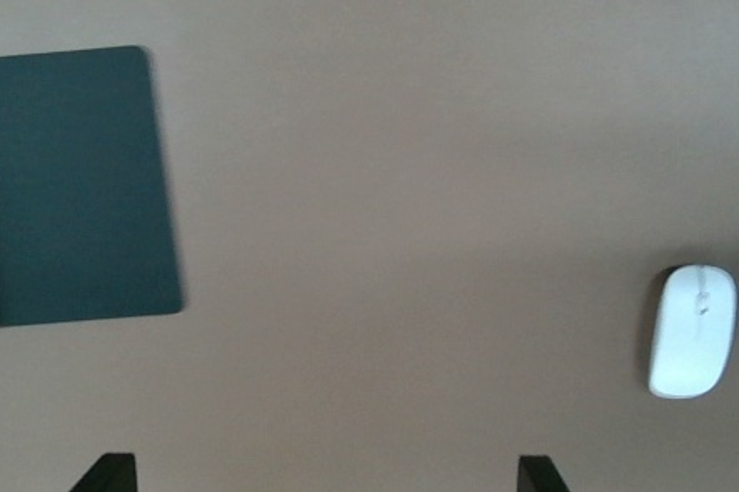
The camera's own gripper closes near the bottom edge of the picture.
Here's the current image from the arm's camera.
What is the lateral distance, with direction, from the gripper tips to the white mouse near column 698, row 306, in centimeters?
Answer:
Roughly 27.1 cm right for the white mouse near column 698, row 306.
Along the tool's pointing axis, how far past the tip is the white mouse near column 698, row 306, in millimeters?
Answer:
Roughly 344 mm ahead of the tips.
